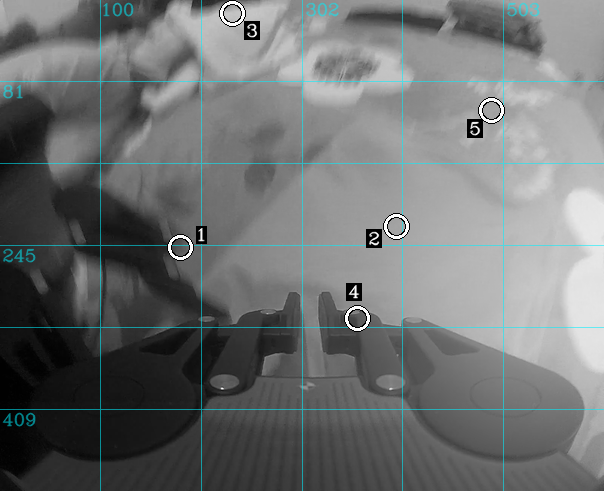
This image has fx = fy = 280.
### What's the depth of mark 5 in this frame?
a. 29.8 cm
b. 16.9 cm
a.

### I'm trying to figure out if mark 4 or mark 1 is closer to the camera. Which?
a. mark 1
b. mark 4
b.

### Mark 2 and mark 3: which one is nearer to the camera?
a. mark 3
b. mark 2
b.

